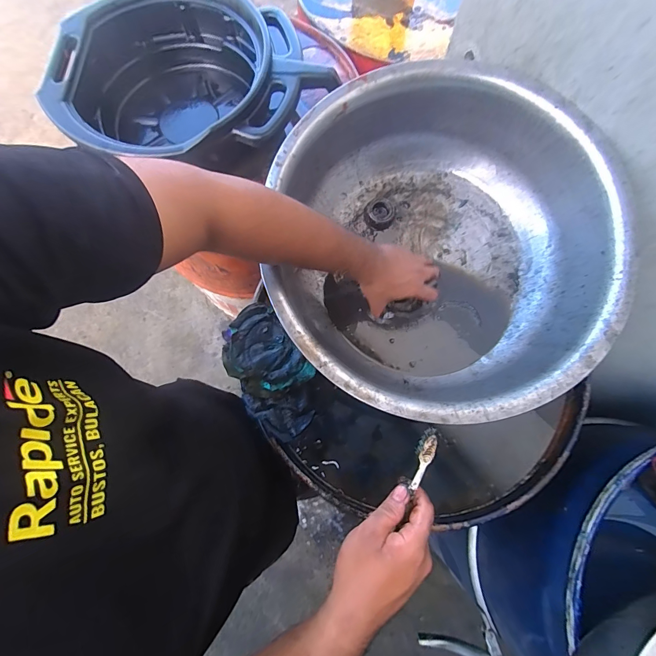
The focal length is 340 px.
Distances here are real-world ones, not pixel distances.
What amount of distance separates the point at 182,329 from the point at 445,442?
125.4 cm

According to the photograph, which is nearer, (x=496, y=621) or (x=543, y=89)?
(x=543, y=89)

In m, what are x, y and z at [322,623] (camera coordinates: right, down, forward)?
(-0.005, 0.264, 0.301)

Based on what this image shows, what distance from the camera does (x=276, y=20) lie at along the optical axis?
2.074 feet

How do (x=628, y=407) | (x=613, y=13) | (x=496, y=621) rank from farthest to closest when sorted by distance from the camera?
(x=628, y=407)
(x=496, y=621)
(x=613, y=13)

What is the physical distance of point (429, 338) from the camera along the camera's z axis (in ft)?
1.865

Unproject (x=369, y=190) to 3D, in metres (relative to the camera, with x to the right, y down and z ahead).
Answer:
(0.076, -0.255, 0.625)

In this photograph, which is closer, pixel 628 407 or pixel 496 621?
pixel 496 621

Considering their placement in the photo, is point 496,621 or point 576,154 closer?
point 576,154

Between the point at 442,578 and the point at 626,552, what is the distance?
94.3cm

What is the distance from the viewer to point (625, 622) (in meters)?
0.397

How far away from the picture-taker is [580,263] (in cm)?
52.3

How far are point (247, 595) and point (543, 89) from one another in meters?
1.685

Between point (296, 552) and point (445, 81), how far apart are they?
1486 millimetres

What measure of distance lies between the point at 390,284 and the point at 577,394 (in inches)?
14.60

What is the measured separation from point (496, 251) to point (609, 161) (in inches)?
7.51

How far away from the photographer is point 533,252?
1.954 ft

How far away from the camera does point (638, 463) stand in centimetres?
50.7

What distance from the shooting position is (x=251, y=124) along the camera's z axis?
1.774 feet

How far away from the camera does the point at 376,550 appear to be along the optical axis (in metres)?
0.313

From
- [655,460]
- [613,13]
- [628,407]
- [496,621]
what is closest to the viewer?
[613,13]

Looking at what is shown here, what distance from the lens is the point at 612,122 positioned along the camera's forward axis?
47.7 cm

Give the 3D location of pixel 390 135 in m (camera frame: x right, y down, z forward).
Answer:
(0.109, -0.334, 0.585)
